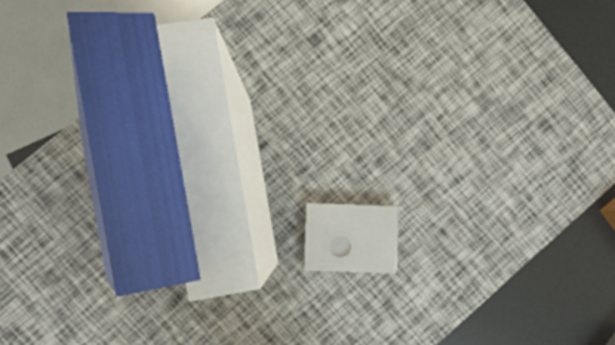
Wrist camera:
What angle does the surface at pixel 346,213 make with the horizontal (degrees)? 0 deg.
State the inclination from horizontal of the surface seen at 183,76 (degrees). 0 deg.
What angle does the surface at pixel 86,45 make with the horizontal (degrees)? 21 deg.
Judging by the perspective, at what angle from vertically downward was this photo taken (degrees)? 6 deg.
